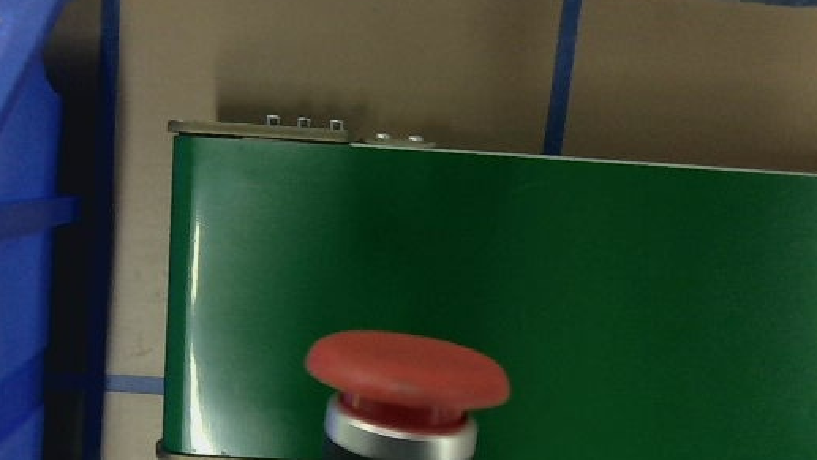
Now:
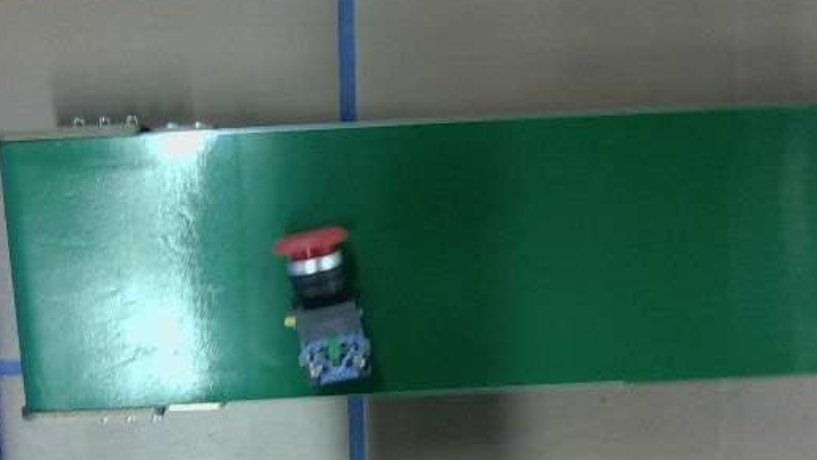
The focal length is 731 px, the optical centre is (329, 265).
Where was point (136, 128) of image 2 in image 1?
[344, 135]
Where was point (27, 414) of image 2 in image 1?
[164, 453]
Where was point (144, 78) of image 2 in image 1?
[324, 69]
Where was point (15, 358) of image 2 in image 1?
[130, 374]
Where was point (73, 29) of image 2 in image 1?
[249, 1]
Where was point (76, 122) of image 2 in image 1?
[239, 111]
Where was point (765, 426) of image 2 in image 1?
out of view
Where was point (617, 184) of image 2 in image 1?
out of view
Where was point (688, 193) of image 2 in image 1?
out of view
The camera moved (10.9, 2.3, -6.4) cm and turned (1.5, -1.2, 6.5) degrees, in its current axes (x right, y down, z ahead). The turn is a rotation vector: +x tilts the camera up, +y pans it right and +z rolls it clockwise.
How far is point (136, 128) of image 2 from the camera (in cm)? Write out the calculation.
Match in image 1: (344, 135)
Lens distortion: small
With the camera's turn undone = (344, 135) rotated by (-1.5, 1.2, -6.5) degrees = (346, 153)
Shift in x = 346 − 136 = 210 px
Pixels from centre = 346 − 329 = 17 px
Depth = (focal length × move right − pixels from centre × move ahead) / shift = (731 × 10.9 − 17 × (-6.4)) / 210 = (7967.9 − (-108.8)) / 210 = 8076.7 / 210 = 38.5 cm
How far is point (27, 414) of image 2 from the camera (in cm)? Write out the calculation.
Match in image 1: (164, 453)
Lens distortion: small
With the camera's turn undone = (164, 453) rotated by (-1.5, 1.2, -6.5) degrees = (202, 489)
Shift in x = 202 − 27 = 175 px
Pixels from centre = 202 − 329 = -127 px
Depth = (focal length × move right − pixels from centre × move ahead) / shift = (731 × 10.9 − (-127) × (-6.4)) / 175 = (7967.9 − 812.8) / 175 = 7155.1 / 175 = 40.9 cm
